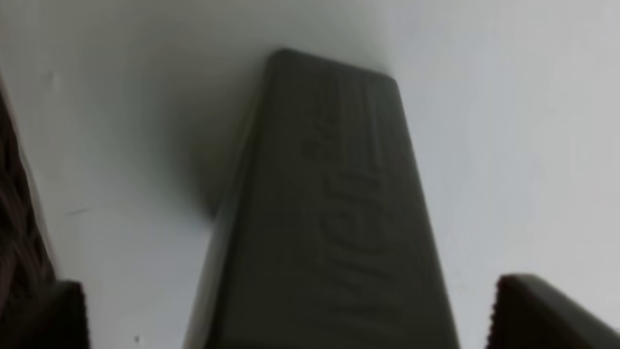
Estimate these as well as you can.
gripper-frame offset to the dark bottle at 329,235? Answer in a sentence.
The end effector reaches the dark bottle at 329,235 with its fingertips after moving 0.2 inches right, 0.9 inches up and 0.5 inches back.
